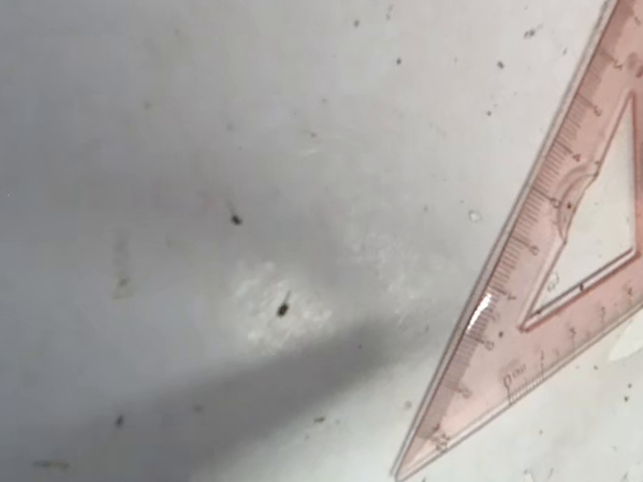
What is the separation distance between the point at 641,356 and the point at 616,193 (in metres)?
0.048

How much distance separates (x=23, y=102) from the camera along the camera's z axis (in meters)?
0.078

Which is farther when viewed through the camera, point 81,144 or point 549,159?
point 549,159

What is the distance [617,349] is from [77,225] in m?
0.124

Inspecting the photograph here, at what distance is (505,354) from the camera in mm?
127

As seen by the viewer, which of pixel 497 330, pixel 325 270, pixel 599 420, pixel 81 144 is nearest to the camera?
pixel 81 144

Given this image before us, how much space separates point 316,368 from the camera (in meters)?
0.107

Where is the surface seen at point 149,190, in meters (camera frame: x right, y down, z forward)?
(-0.022, -0.007, 0.087)

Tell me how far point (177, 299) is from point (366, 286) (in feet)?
0.100

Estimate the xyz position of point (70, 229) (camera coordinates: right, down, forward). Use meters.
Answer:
(-0.030, -0.002, 0.085)

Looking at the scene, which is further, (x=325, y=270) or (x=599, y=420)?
(x=599, y=420)

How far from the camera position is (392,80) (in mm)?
97

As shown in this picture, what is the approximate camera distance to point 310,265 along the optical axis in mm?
101

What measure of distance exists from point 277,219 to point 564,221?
0.213 ft

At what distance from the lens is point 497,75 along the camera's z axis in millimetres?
106

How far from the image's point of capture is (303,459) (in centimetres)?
11.1

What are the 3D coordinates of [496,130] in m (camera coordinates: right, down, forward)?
(0.033, -0.019, 0.109)

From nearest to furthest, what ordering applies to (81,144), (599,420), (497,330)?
1. (81,144)
2. (497,330)
3. (599,420)

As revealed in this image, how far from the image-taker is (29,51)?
0.077 metres

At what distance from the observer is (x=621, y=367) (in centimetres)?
14.8

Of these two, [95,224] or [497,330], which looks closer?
[95,224]

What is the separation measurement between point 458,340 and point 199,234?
2.17 inches

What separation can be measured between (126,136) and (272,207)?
0.022 meters
